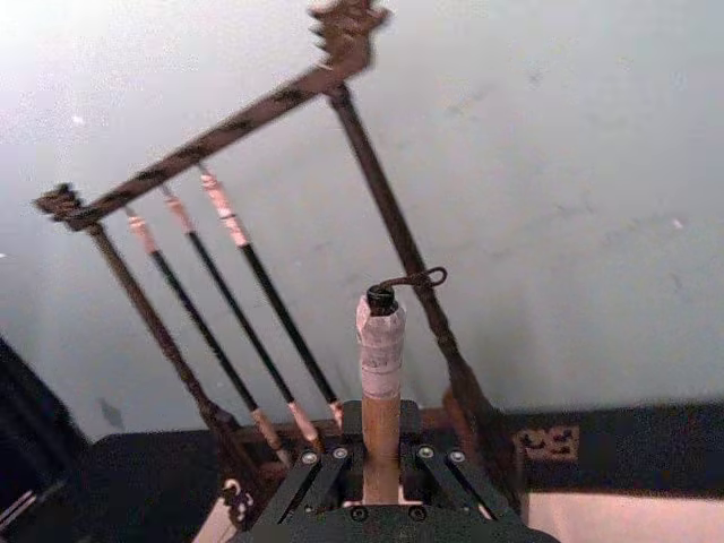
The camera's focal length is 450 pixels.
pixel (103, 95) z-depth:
45.2 cm.
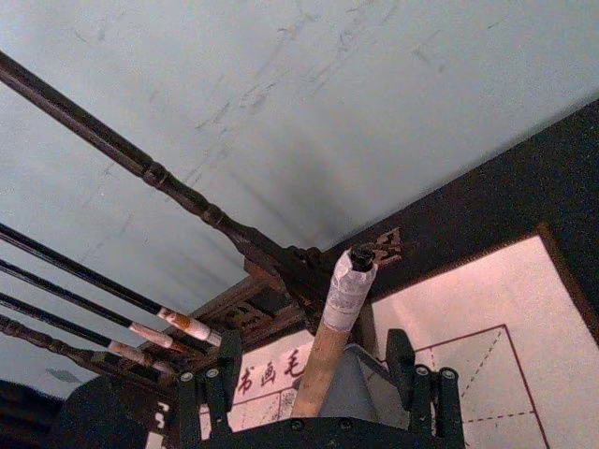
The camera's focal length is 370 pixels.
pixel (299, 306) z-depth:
24.4 cm.
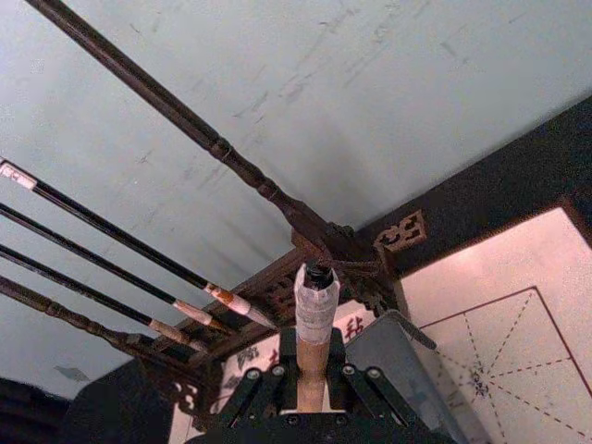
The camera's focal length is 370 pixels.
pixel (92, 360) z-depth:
71.3 cm.
